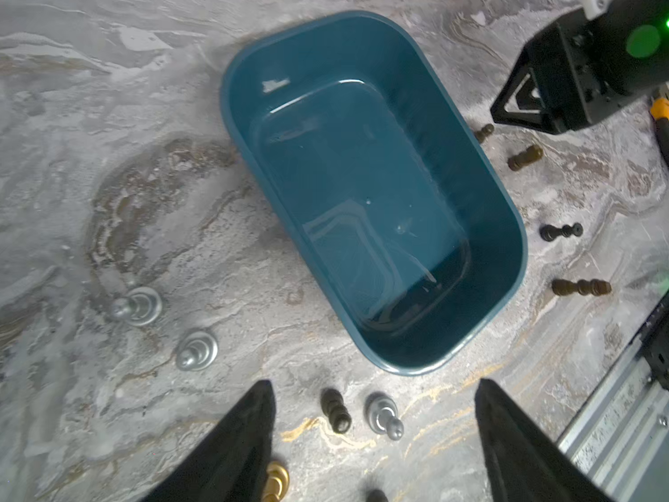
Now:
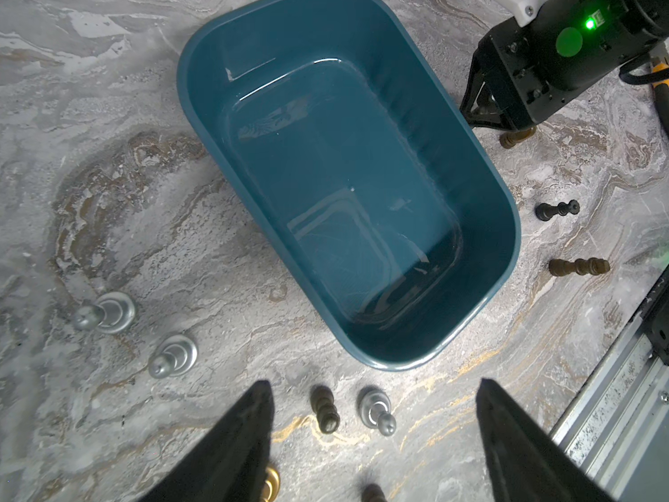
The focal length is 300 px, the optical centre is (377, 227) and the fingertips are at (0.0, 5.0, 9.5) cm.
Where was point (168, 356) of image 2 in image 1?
[193, 350]
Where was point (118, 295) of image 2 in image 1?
[147, 289]
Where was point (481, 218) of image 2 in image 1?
[490, 234]
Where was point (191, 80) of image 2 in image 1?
[232, 94]
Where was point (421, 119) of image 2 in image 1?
[436, 139]
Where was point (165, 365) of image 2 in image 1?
[191, 358]
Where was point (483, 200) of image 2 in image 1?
[492, 217]
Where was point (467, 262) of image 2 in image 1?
[475, 276]
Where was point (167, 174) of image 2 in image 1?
[198, 179]
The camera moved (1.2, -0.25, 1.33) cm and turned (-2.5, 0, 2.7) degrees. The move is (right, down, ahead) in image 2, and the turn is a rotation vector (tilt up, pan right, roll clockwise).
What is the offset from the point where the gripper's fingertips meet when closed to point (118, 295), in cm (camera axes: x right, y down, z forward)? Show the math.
Match in image 1: (147, 289)
Lens distortion: small
Corrected for the turn = (147, 289) rotated by (2.5, 0, -2.7) degrees = (152, 286)
Shift in x = 152 - 118 = 34 px
Pixels from centre = 152 - 377 = -225 px
Depth = (focal length × move right - pixels from centre × move ahead) / shift = (300 × 1.2 - (-225) × 1.33) / 34 = (360 - (-299.25)) / 34 = 659.25 / 34 = 19.4 cm
Right of the camera ≈ -16.8 cm
Down from the camera ≈ 4.1 cm
Offset = (right, down, depth) - fingertips = (-16.8, 4.1, 19.4) - (0.0, 5.0, 9.5) = (-16.8, -0.9, 9.9) cm
If I closed now, would that point be between the fingertips? no
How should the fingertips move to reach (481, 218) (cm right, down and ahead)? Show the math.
Match in image 1: (490, 234)
Lens distortion: small
Corrected for the turn = (490, 234) rotated by (2.5, 0, -2.7) degrees = (490, 216)
Shift in x = 490 - 481 = 9 px, too small to triangulate
Depth by eye ≈ 25.5 cm
Right of the camera = (x - centre x) × depth / focal length = (481 - 377) × 25.5 / 300 = 8.8 cm
Down from the camera = (y - centre y) × depth / focal length = (218 - 227) × 25.5 / 300 = -0.8 cm
Offset = (right, down, depth) - fingertips = (8.8, -0.8, 25.5) - (0.0, 5.0, 9.5) = (8.8, -5.8, 16.0) cm
If I closed now, would that point be between the fingertips? no
